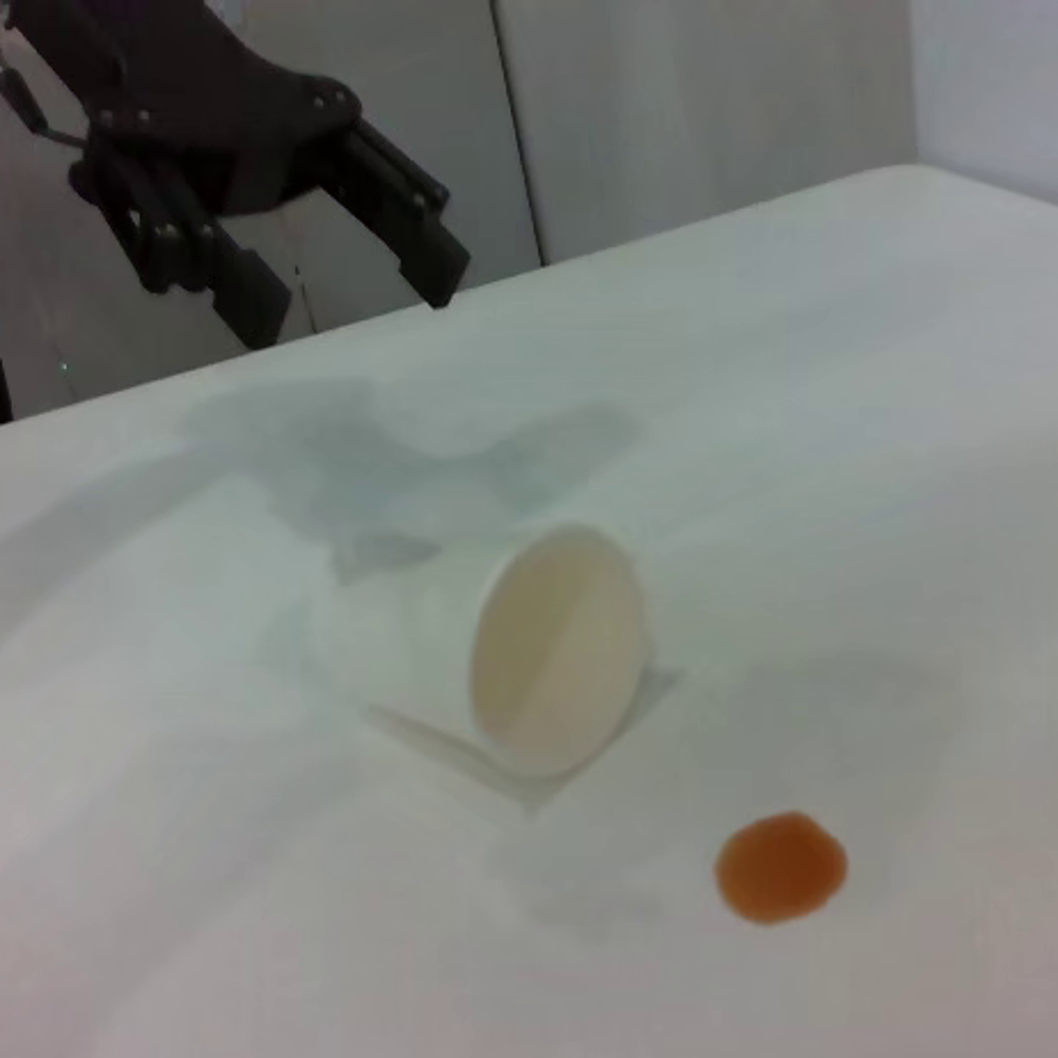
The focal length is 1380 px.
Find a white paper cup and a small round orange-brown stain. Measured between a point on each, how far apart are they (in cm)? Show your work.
White paper cup: pixel (548, 642), depth ≈ 40.9 cm
Small round orange-brown stain: pixel (782, 864), depth ≈ 35.3 cm
Gap in the image plane ≈ 7.9 cm
Depth gap = 40.9 - 35.3 = 5.6 cm
Distance = √(gap in the image plane² + depth gap²) = √(7.9² + 5.6²) = 9.7 cm
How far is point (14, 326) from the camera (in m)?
2.02
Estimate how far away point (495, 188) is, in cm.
207.4
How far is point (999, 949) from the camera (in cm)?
31.9
